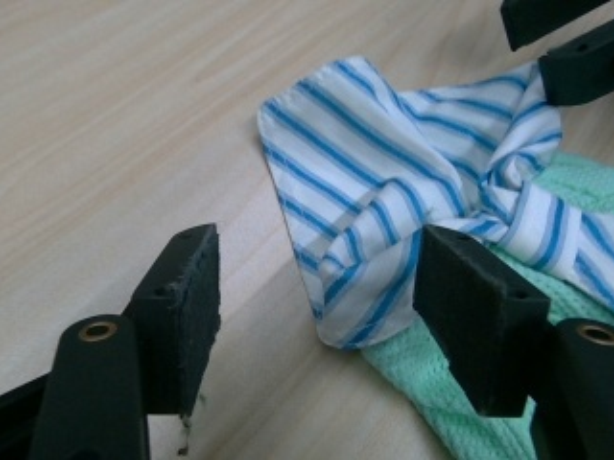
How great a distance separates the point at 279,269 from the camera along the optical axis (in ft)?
0.451

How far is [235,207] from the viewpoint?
0.478ft

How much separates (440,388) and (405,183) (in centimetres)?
6.6

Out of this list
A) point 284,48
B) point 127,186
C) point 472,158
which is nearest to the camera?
point 127,186

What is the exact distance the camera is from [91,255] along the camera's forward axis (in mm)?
128

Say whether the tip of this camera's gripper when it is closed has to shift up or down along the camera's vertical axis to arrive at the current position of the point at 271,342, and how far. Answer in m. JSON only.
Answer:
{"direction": "down", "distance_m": 0.028}

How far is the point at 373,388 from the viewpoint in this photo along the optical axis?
125 millimetres

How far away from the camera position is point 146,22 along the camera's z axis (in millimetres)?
184

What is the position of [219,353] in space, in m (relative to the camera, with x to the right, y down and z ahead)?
(-0.026, 0.037, 0.121)

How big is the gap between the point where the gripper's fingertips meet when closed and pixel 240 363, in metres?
0.041

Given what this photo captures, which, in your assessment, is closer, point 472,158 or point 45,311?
point 45,311

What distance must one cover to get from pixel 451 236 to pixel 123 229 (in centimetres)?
10.2

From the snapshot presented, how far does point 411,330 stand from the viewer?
12.2 centimetres

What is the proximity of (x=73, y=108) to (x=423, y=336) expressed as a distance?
0.149 metres

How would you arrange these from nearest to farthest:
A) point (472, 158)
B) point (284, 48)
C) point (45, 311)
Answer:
point (45, 311) → point (472, 158) → point (284, 48)

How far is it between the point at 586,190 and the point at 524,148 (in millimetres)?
29

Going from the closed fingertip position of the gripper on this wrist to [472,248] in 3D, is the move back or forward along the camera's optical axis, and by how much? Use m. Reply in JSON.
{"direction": "back", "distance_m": 0.028}

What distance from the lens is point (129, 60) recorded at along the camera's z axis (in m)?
0.171

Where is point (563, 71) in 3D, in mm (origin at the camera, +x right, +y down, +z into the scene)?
(85, -53, 143)

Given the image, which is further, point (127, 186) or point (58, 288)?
point (127, 186)

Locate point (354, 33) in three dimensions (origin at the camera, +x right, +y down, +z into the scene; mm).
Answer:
(23, -96, 204)

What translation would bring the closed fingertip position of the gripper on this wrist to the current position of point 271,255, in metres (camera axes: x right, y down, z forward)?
(-0.015, 0.002, 0.026)

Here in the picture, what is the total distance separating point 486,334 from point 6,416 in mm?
77

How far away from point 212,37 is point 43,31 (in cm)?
7.2

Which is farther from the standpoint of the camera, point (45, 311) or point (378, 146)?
point (378, 146)

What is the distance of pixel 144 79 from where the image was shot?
167 mm

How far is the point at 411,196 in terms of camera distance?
141 mm
